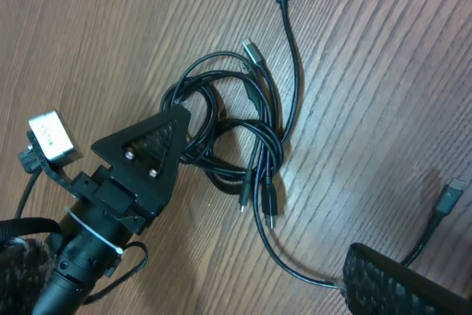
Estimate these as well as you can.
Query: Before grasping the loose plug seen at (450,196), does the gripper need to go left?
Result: Nope
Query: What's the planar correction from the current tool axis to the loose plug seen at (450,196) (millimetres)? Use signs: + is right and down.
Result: [189, 57]
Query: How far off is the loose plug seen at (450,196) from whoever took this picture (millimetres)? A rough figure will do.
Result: 225
